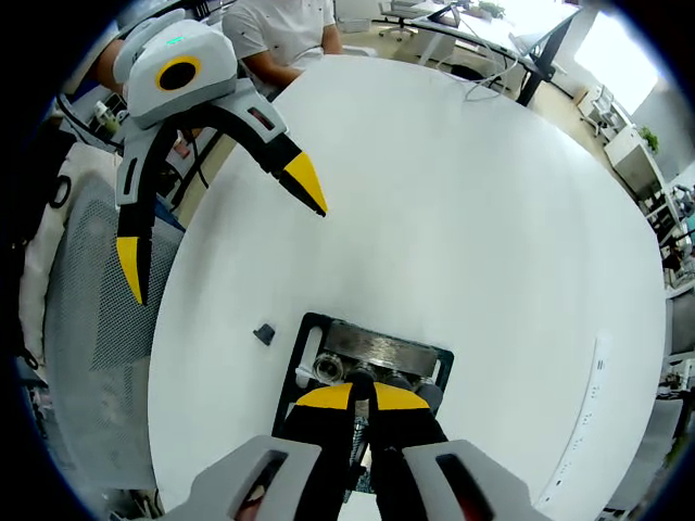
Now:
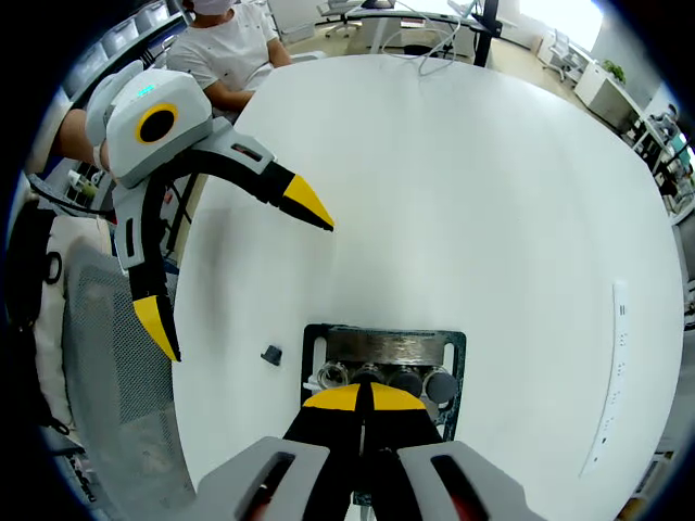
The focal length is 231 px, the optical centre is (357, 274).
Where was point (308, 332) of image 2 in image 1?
[306, 320]
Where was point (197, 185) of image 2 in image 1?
[217, 147]
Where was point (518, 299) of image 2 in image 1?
[507, 331]
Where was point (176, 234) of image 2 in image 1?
[184, 190]
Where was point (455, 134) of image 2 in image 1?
[484, 163]
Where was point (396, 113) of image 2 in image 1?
[434, 129]
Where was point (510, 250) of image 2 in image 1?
[510, 284]
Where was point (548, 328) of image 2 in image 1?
[528, 364]
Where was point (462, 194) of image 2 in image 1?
[477, 222]
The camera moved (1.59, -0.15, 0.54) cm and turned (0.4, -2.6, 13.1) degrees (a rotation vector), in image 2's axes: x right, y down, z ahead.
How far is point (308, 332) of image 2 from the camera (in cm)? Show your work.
Same point in image 1: (306, 320)
Lens distortion: small
With the camera's turn undone = (306, 320) rotated by (-0.4, 2.6, -13.1) degrees = (329, 330)
Shift in x = 329 − 308 = 21 px
Pixels from centre = 329 − 357 = -28 px
Depth = (focal length × move right − pixels from centre × move ahead) / shift = (231 × 1.59 − (-28) × 0.54) / 21 = (367.29 − (-15.12)) / 21 = 382.41 / 21 = 18.2 cm
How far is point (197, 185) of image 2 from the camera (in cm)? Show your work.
Same point in image 1: (217, 147)
Lens distortion: too large to triangulate
Depth ≈ 123.1 cm
